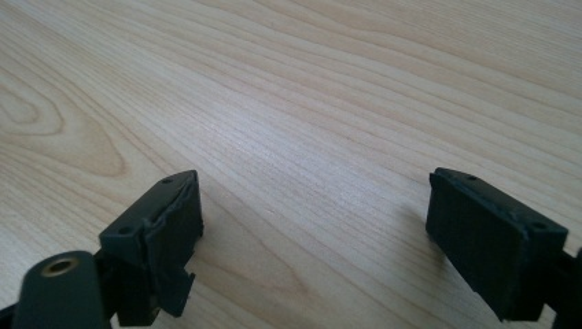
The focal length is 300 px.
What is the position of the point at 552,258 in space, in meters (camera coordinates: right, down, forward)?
(0.051, 0.018, 0.057)

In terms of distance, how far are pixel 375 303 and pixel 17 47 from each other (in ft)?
0.660

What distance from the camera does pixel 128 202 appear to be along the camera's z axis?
0.110 m

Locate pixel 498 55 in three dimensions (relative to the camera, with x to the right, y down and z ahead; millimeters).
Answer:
(103, -54, 147)

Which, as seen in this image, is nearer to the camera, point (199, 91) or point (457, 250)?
point (457, 250)

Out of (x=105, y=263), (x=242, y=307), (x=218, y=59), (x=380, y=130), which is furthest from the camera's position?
(x=218, y=59)

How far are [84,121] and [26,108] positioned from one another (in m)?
0.027

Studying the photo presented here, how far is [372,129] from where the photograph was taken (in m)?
0.126

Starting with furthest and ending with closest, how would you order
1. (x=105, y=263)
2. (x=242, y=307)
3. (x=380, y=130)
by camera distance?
(x=380, y=130) > (x=242, y=307) > (x=105, y=263)

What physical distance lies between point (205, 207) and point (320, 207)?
42 millimetres

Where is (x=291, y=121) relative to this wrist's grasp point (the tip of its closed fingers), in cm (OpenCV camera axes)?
(-0.8, -2.5, 1.5)

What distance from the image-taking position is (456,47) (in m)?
0.149

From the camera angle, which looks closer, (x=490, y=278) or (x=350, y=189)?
(x=490, y=278)

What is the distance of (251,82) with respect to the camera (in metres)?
0.138

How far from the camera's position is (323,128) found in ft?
0.413

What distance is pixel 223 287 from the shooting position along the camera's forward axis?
0.318 feet

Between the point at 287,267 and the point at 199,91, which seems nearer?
the point at 287,267

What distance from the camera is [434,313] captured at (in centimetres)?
9.4

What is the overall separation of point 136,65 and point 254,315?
12.6 cm

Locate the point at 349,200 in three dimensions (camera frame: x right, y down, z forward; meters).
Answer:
(0.022, 0.014, 0.110)

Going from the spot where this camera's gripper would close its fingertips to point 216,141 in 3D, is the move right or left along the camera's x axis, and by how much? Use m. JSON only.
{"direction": "left", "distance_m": 0.039}

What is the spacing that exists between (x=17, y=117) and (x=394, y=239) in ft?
0.532

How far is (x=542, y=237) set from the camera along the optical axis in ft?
0.184

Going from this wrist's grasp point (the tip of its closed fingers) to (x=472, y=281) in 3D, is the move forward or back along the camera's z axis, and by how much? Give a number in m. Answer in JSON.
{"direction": "back", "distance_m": 0.041}

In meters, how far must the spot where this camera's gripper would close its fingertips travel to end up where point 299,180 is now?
0.006

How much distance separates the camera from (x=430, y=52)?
147mm

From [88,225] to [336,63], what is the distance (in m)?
0.124
